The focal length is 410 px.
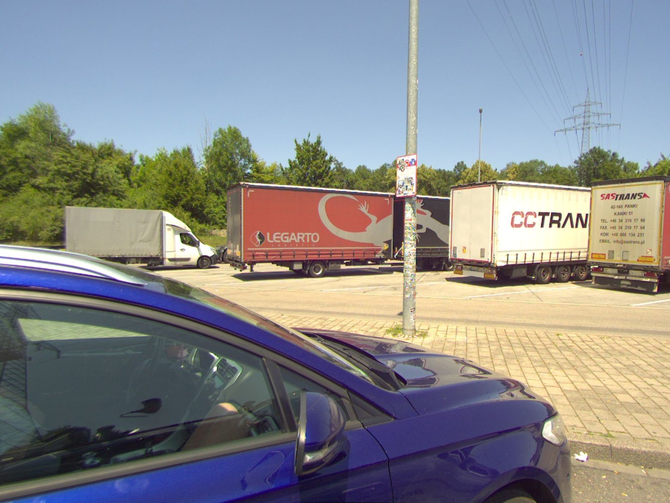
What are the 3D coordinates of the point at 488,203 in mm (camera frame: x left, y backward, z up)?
(-5903, -15534, 1756)

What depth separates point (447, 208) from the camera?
17715 millimetres

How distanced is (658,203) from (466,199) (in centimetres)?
646

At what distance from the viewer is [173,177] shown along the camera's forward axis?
37.7 meters

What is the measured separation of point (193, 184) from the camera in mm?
38048

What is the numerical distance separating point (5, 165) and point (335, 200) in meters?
39.7

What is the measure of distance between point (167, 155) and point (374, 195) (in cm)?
2576

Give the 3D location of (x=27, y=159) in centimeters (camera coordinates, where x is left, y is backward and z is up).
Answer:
(3174, -4431, 906)

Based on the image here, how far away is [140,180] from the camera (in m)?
44.0

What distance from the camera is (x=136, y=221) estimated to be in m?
22.2

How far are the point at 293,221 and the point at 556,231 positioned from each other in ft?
37.7

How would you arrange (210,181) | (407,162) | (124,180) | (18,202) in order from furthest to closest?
(210,181), (124,180), (18,202), (407,162)

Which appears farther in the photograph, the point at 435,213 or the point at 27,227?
the point at 27,227

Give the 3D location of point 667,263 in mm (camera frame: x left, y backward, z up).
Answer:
(-11889, -14155, -419)

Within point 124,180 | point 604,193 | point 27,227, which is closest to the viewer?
point 604,193

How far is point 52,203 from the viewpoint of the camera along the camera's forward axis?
29508 millimetres

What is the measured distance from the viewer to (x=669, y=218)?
14.1 meters

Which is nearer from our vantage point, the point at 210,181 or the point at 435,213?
the point at 435,213

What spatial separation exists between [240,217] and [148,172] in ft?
96.7

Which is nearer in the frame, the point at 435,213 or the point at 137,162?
the point at 435,213

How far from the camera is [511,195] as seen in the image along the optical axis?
15903mm

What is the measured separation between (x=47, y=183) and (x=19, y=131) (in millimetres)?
13423

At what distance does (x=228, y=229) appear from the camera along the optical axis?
19143 mm
